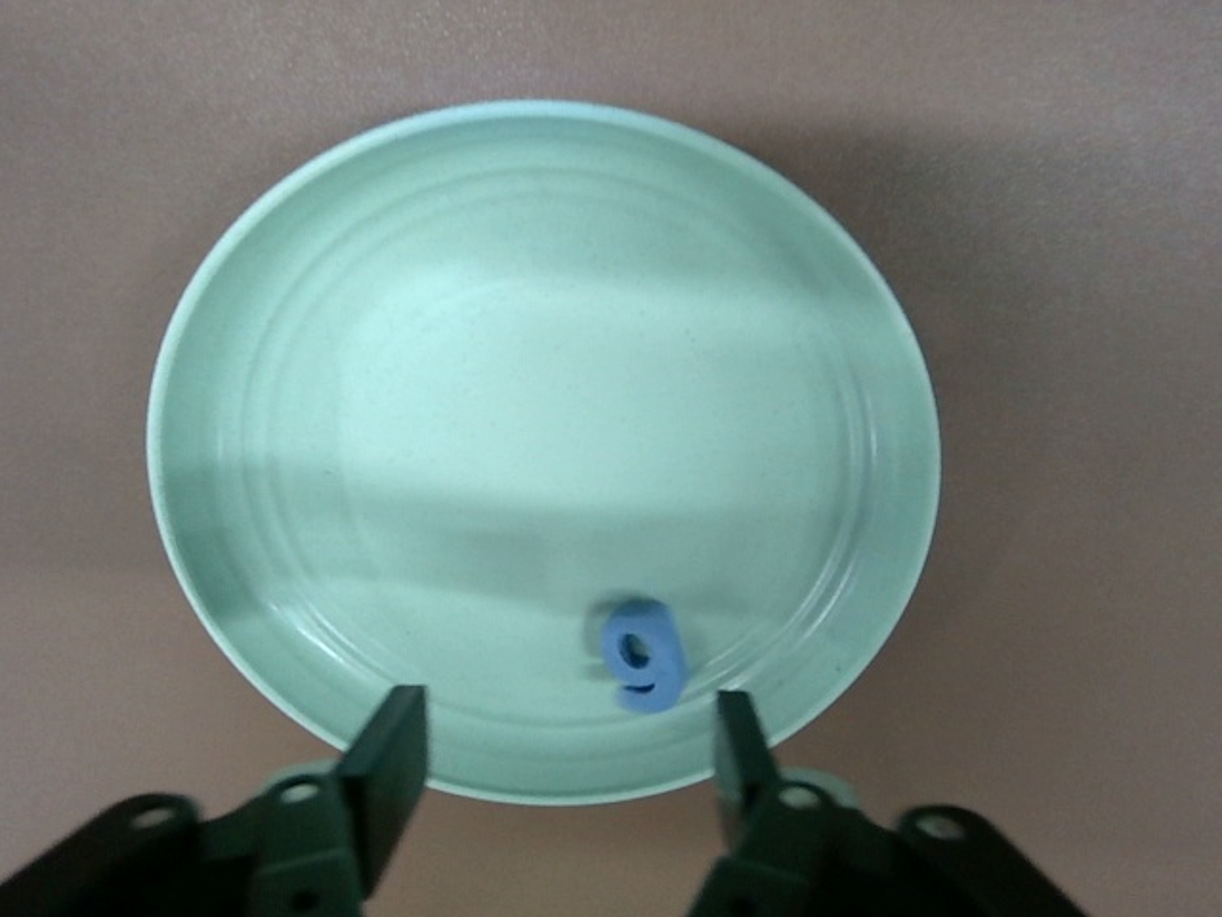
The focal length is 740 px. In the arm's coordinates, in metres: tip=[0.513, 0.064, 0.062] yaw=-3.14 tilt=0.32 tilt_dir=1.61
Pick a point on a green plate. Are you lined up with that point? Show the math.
Green plate: at (535, 383)
Going straight down, the gripper lands at: (578, 592)
Gap right in the image: about -0.009 m
Gap up in the image: about 0.066 m
Image right, in the arm's axes = (cos(yaw), sin(yaw)) = (cos(-3.14), sin(-3.14)) = (-1.000, -0.002)
Image up, in the arm's axes = (-sin(yaw), cos(yaw)) = (0.002, -1.000)
Move = gap right * image right + gap up * image up = -0.009 * (-1.000, -0.002) + 0.066 * (0.002, -1.000) = (0.009, -0.066) m
New position = tip + move = (0.513, 0.064) + (0.009, -0.066) = (0.522, -0.002) m
Distance to move = sqrt(0.009^2 + (-0.066)^2) = 0.067 m
Lined up (within 0.02 m)? 0.067 >= 0.02, so no
